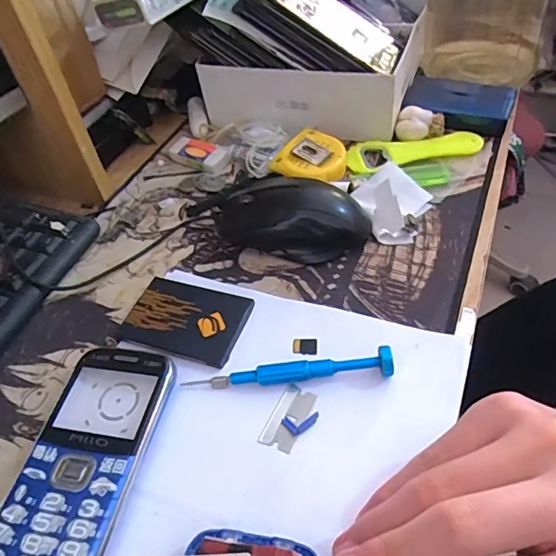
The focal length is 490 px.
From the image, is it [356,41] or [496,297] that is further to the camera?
[496,297]

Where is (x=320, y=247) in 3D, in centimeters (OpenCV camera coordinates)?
(3.0, -2.1, 34.5)

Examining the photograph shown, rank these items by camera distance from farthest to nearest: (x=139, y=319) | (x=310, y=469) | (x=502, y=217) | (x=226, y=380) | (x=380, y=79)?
(x=502, y=217) > (x=380, y=79) > (x=139, y=319) > (x=226, y=380) > (x=310, y=469)

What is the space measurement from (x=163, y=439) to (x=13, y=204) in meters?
0.246

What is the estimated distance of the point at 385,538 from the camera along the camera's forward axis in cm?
18.6

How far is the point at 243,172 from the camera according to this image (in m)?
0.428

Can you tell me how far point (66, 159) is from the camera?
15.42 inches

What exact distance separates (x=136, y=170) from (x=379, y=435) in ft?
1.049

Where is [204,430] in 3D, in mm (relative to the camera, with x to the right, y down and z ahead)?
(-40, 83, 269)

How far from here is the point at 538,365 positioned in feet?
1.148

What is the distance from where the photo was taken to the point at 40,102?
0.354 m

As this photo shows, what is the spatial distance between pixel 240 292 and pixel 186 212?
103 mm

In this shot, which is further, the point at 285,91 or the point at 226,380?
the point at 285,91

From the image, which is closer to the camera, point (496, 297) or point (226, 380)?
point (226, 380)

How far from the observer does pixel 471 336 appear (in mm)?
296

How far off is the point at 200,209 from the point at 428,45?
0.306m

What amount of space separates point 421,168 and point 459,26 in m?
0.226

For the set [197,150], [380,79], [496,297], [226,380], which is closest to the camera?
[226,380]

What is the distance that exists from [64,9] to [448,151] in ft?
1.102

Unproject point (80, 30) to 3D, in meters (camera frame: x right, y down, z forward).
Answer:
(-0.166, -0.208, 0.412)

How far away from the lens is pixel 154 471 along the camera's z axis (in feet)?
0.837

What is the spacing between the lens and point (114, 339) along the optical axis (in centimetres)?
31.9

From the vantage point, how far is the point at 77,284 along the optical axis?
13.96 inches
